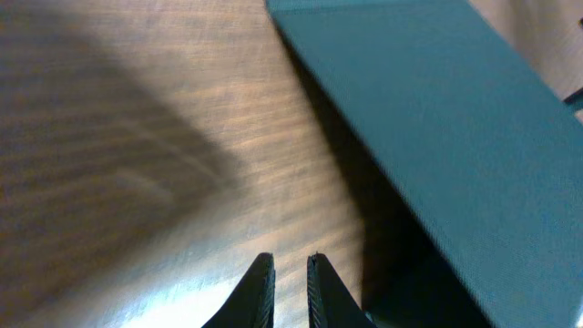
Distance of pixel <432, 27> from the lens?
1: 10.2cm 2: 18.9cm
2

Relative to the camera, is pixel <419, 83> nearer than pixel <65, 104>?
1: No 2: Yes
1

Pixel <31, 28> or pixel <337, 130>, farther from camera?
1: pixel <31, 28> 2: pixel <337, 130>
2

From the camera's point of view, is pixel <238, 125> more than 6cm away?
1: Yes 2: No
1

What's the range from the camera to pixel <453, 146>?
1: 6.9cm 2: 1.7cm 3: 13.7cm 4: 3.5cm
3

